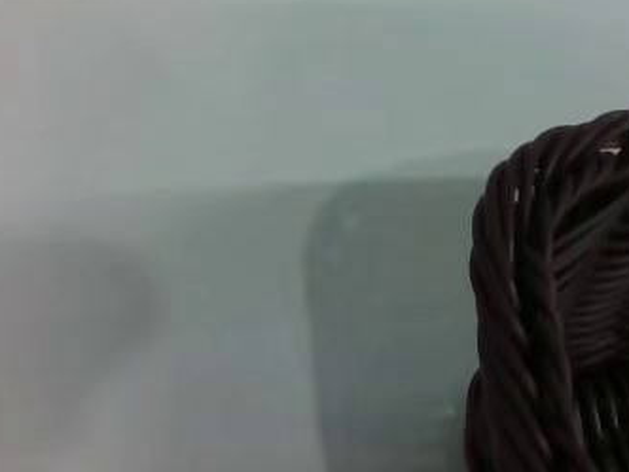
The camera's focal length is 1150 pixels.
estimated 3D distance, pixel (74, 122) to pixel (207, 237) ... 48 mm
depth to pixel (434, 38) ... 367 mm
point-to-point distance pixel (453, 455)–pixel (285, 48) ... 131 mm
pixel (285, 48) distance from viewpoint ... 348 mm
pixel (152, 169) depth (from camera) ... 316 mm
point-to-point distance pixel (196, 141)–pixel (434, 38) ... 91 mm
